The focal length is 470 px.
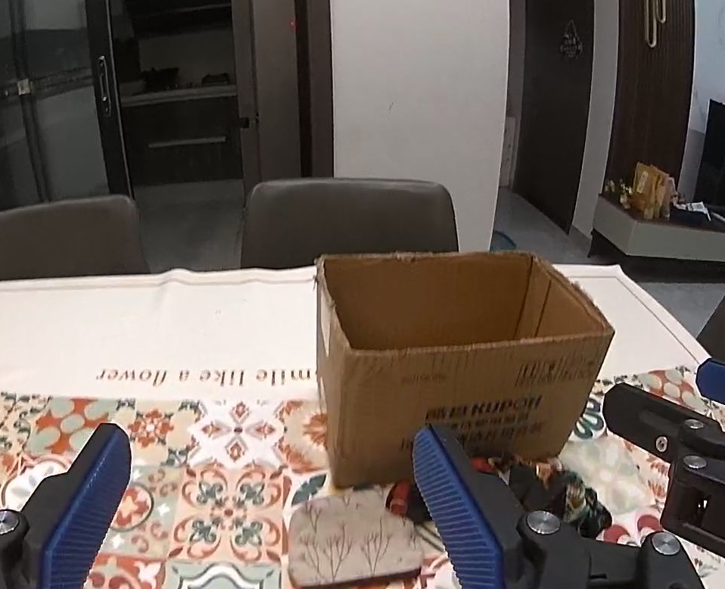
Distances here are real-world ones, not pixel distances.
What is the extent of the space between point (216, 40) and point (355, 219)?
306.2 cm

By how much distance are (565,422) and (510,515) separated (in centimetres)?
34.9

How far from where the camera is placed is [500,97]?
1.419m

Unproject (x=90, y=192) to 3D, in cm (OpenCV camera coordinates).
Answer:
(-99.5, -39.3, 149.0)

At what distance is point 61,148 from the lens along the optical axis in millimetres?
1375

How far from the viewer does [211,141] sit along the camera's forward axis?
10.215 ft

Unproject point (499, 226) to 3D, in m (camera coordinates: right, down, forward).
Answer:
(0.905, -0.438, 2.947)

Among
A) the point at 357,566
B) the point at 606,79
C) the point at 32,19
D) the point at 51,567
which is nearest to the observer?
the point at 51,567

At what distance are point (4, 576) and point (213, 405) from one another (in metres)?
0.425

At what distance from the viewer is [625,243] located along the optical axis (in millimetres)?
2235

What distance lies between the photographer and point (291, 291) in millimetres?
667

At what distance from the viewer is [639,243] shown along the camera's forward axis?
219.7 cm

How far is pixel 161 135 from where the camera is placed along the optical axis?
3040mm

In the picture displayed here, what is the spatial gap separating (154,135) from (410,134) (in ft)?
7.828

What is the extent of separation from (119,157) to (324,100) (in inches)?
28.87

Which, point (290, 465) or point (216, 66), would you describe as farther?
point (216, 66)

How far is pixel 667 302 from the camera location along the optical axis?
7.203ft

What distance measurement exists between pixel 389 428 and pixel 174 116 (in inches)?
129.34

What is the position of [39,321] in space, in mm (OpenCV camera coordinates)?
(-463, 37, 556)

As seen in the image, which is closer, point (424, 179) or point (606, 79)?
point (424, 179)

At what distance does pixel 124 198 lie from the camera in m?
0.705

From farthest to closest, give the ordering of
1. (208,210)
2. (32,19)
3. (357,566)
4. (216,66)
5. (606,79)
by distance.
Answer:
1. (216,66)
2. (208,210)
3. (606,79)
4. (32,19)
5. (357,566)

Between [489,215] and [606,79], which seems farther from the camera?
[606,79]
